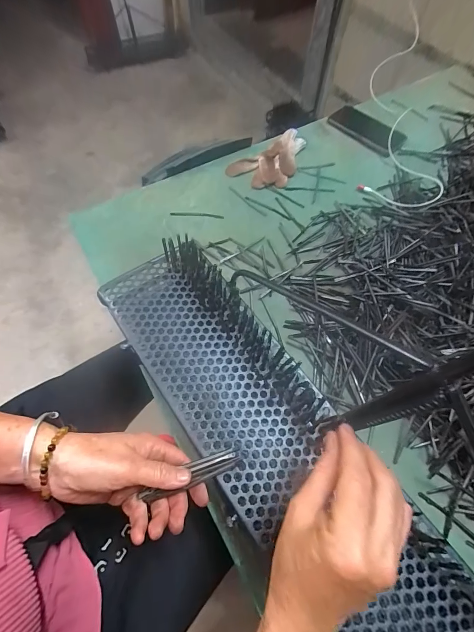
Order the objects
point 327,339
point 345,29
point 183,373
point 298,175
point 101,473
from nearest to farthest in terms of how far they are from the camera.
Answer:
point 101,473 → point 183,373 → point 327,339 → point 298,175 → point 345,29

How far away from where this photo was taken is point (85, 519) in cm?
36.6

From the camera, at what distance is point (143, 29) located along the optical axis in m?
2.099

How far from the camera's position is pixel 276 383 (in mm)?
339

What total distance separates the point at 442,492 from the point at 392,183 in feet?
1.759

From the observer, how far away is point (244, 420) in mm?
321

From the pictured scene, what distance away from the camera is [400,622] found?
25.1cm

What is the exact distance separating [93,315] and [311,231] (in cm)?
90.5

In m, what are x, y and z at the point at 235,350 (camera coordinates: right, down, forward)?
(-0.001, 0.040, 0.356)

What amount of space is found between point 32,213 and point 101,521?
4.642 ft

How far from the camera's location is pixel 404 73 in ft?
3.036

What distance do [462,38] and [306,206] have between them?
0.765m

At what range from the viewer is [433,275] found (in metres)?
0.466

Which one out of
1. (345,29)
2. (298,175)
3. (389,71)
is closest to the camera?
(298,175)

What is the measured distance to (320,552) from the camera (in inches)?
7.06

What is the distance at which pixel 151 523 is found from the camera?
262 millimetres

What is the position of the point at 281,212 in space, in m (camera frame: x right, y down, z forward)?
(0.082, -0.191, 0.567)

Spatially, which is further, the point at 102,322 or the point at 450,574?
the point at 102,322

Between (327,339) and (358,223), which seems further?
(358,223)

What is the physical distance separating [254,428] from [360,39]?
1.355m

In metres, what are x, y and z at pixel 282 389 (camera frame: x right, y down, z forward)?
(0.049, 0.081, 0.336)

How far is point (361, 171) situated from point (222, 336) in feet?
1.597

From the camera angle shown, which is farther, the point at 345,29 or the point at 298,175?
the point at 345,29
